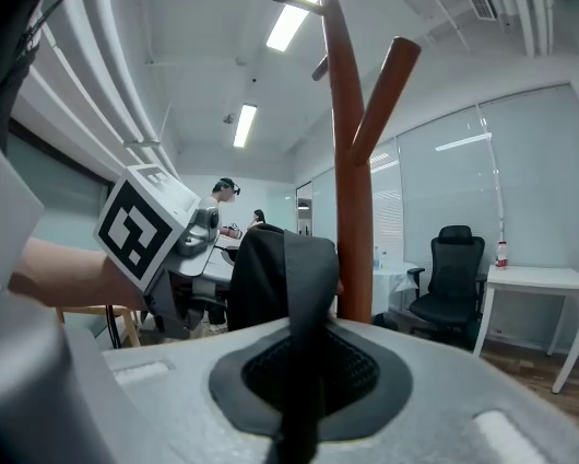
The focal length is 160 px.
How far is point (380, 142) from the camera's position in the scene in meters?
2.014

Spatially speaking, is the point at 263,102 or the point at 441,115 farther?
the point at 263,102

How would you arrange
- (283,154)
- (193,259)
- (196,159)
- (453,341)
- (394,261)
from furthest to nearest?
(283,154) → (196,159) → (394,261) → (453,341) → (193,259)

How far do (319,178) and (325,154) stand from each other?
53.1 cm

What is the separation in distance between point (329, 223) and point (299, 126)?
226.8 cm

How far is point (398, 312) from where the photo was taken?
1.711m

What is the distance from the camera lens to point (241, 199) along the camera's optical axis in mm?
4201

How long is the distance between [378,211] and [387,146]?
37.69 inches

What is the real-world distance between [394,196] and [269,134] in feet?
10.387

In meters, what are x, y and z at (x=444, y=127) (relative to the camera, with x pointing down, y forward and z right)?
(-1.206, 1.177, 1.665)

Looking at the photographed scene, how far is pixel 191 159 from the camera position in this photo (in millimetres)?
3708

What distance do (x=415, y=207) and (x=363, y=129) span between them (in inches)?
82.03

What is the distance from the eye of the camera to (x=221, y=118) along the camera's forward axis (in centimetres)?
290.6

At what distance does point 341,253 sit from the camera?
136 mm

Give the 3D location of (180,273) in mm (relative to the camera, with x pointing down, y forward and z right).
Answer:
(30, 115, -84)

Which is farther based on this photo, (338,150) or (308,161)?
(308,161)

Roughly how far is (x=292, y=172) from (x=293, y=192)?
0.580 meters

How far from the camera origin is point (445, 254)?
1.135 m

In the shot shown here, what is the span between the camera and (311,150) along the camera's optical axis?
373.1 cm

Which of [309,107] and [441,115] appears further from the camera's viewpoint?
[309,107]

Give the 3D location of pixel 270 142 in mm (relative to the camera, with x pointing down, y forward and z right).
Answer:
(-2293, 4008, -535)

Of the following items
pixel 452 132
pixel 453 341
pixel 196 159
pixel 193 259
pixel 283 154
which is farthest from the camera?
pixel 283 154

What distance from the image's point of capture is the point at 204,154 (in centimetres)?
381.1
